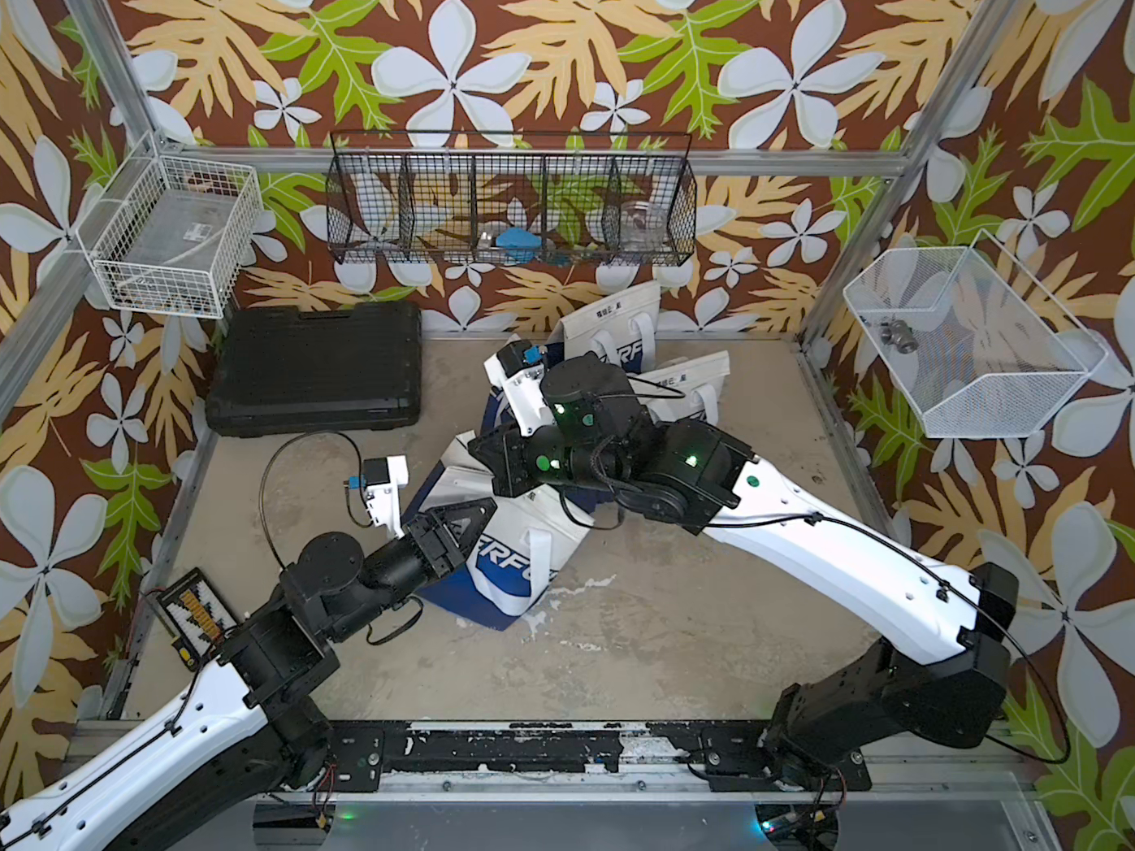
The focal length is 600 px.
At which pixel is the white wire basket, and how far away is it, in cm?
(179, 249), 84.8 cm
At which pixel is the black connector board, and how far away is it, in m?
(197, 615), 0.853 m
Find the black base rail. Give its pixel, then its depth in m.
(359, 756), 0.756 m
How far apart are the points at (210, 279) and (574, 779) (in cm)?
79.1
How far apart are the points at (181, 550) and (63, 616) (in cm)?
20.3
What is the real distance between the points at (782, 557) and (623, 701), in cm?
46.0
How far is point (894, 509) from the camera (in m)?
1.01
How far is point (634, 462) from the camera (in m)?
0.50
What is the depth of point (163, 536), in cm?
100.0
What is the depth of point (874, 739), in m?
0.55
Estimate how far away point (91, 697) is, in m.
0.83
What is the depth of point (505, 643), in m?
0.85
